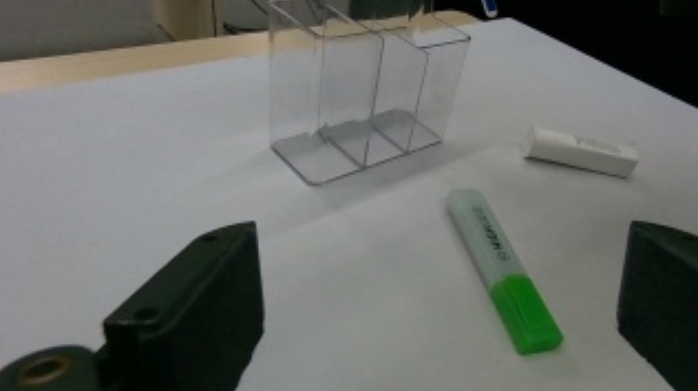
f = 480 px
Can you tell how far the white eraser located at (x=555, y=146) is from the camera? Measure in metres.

~0.377 m

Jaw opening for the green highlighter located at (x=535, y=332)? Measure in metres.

~0.024 m

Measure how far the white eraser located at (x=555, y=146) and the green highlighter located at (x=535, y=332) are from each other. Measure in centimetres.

~18.4 cm

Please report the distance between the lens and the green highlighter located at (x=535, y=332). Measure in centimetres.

~24.2 cm

